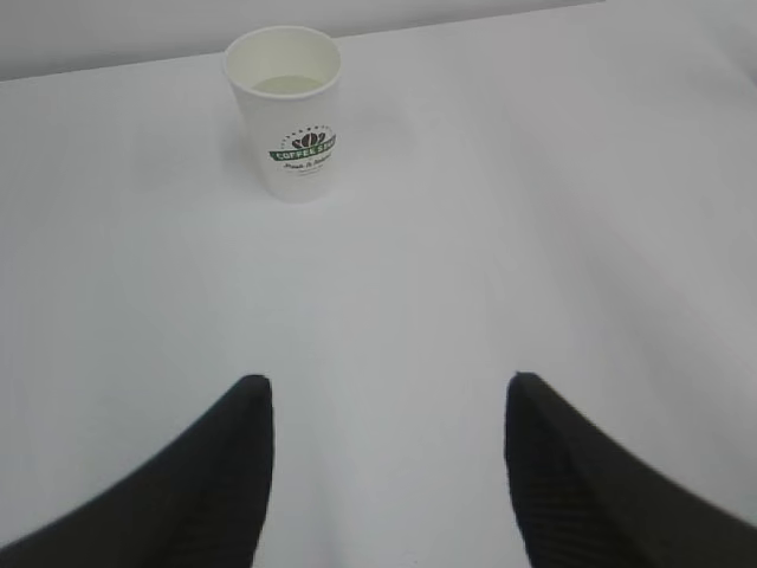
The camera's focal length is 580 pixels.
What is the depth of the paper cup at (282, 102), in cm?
43.9
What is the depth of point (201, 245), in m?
0.451
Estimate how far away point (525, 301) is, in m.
0.421
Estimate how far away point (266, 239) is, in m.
0.456
